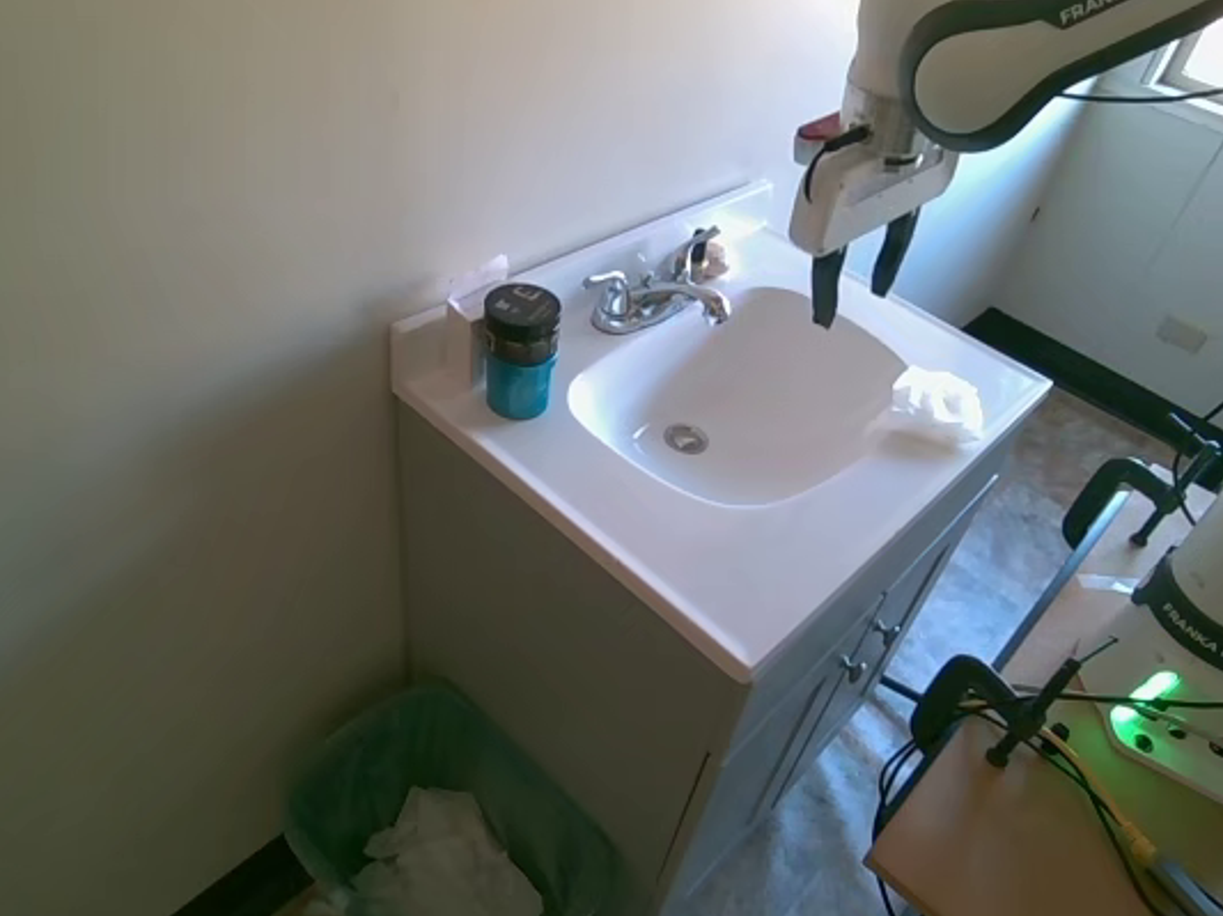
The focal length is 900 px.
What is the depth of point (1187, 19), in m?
0.52
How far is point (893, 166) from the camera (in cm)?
75.6
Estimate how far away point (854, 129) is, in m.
0.74
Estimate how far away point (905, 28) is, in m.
0.67
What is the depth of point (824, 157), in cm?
72.2
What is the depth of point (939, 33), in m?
0.59
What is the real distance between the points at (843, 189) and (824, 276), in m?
0.10
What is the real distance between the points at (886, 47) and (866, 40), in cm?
2.0
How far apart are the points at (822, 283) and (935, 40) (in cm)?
26.4
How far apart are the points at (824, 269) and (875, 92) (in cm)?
15.7
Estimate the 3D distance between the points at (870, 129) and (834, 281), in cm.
13.6
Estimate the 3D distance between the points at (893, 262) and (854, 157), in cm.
16.0
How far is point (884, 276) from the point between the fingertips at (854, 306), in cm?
4.4
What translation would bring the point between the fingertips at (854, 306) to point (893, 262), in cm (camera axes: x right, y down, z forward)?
3.5, -4.1, -1.1
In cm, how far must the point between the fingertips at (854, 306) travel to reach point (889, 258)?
5.6
